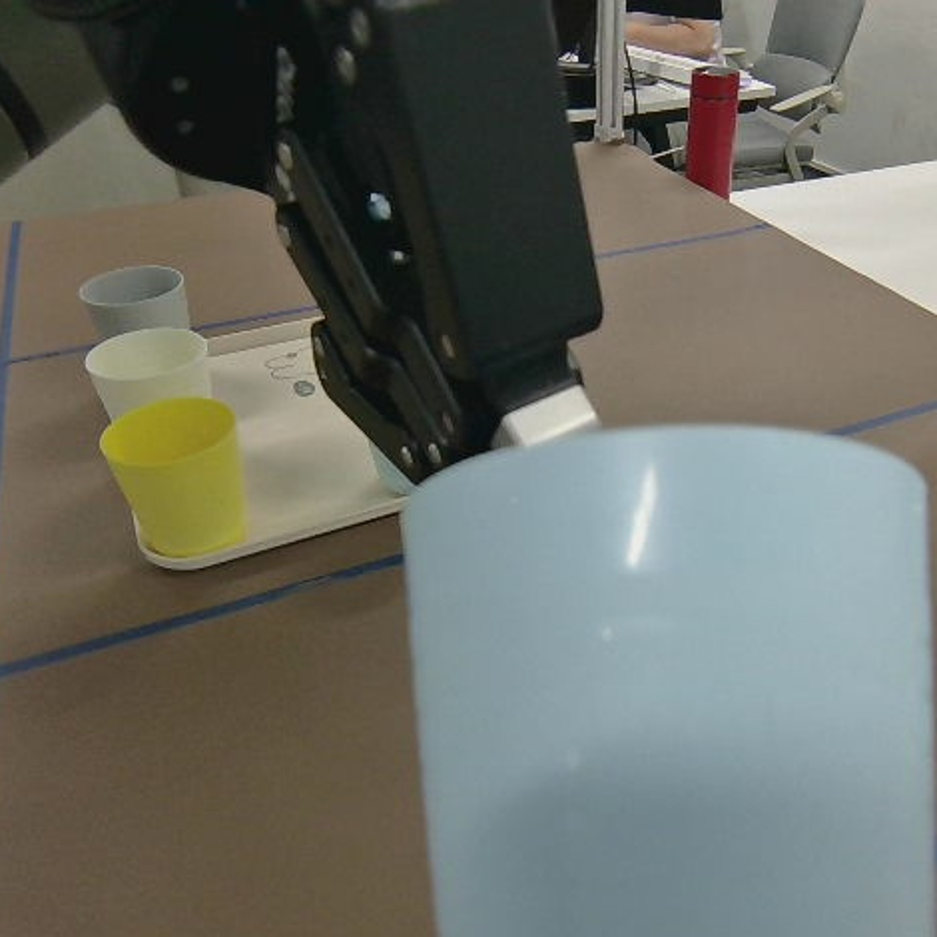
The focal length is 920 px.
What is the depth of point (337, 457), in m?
0.673
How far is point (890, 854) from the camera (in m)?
0.106
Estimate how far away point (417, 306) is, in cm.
20.0
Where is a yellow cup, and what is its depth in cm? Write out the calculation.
Position in the image: (158, 477)
Edge pixels: (163, 401), (185, 557)
Span in the image = √((185 - 163)² + (557 - 401)²) = 158 px
Real span ≈ 9.8 cm
Distance = focal length · real span / span in the image = 920 · 9.8 / 158 = 57.1 cm
